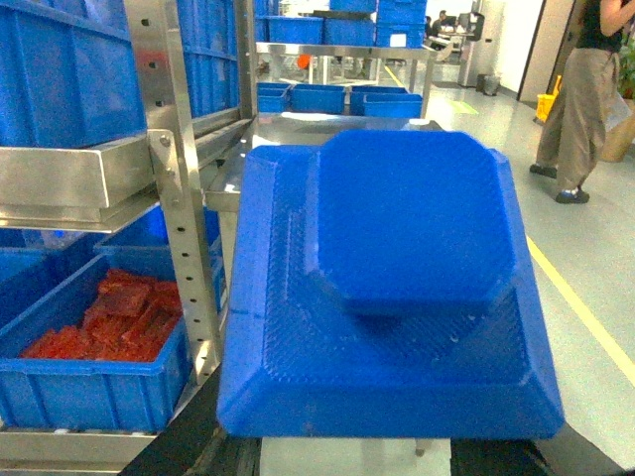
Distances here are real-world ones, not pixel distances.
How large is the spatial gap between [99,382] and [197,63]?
2.310 feet

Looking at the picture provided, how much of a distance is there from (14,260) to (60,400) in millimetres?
583

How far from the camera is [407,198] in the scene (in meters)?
0.060

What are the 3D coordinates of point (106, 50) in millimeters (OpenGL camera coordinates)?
(-339, 307, -615)

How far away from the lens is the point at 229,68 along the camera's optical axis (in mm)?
1144

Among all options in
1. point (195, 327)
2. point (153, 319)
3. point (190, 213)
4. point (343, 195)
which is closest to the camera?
point (343, 195)

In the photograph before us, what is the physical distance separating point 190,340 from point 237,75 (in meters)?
0.809

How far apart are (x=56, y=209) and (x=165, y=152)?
0.164 meters

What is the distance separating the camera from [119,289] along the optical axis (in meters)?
1.064

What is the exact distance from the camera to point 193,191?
63.9 cm

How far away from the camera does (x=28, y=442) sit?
745mm

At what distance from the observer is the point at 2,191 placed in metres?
0.469

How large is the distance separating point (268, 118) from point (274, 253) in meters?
1.191

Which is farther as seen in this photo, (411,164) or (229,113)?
(229,113)

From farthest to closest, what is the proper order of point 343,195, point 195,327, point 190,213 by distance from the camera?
point 195,327, point 190,213, point 343,195

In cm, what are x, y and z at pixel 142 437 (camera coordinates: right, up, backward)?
(-34.1, -35.2, -73.9)

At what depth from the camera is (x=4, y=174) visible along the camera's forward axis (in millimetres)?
459

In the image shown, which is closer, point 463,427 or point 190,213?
point 463,427

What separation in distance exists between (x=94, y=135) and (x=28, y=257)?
0.726 meters

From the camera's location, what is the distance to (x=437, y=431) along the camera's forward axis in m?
0.063

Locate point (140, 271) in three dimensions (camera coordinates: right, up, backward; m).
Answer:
(-0.526, -0.065, -1.131)

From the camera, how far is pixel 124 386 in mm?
722

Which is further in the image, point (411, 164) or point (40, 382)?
point (40, 382)
